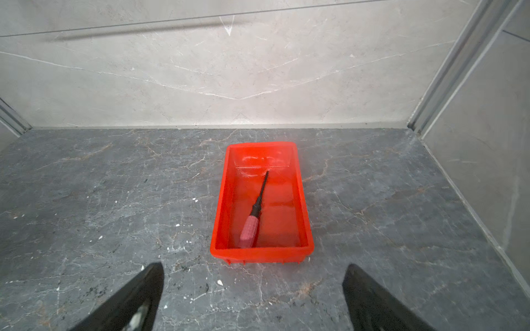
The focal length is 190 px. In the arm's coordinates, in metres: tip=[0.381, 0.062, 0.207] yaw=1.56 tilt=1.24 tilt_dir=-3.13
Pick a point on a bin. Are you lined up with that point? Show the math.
Bin: at (262, 254)
Where the gripper would land if lowered vertically: (266, 321)
Gap right in the image ≈ 0.000 m
Gap up in the image ≈ 0.056 m
Image right, in the arm's axes = (cos(yaw), sin(yaw)) = (cos(1.56), sin(1.56)) = (0.011, 1.000)
Image up, in the arm's axes = (-sin(yaw), cos(yaw)) = (-1.000, 0.011)
Move = gap right · image right + gap up · image up = 0.000 · (0.011, 1.000) + 0.056 · (-1.000, 0.011) = (-0.056, 0.001) m
Target = tip + move = (0.381, 0.062) + (-0.056, 0.001) = (0.325, 0.063) m
Distance to move = √((-0.056)² + 0.001²) = 0.056 m
Lined up (within 0.02 m)? 0.056 ≥ 0.02, so no
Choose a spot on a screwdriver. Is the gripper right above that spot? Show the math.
Screwdriver: at (254, 213)
Where the gripper would land if lowered vertically: (266, 321)
Gap right in the image ≈ -0.012 m
Gap up in the image ≈ 0.132 m
Image right, in the arm's axes = (cos(yaw), sin(yaw)) = (cos(1.56), sin(1.56)) = (0.011, 1.000)
Image up, in the arm's axes = (-sin(yaw), cos(yaw)) = (-1.000, 0.011)
Move = gap right · image right + gap up · image up = -0.012 · (0.011, 1.000) + 0.132 · (-1.000, 0.011) = (-0.132, -0.011) m
Target = tip + move = (0.381, 0.062) + (-0.132, -0.011) = (0.249, 0.051) m
Distance to move = √((-0.132)² + (-0.011)²) = 0.132 m
Lined up (within 0.02 m)? 0.132 ≥ 0.02, so no
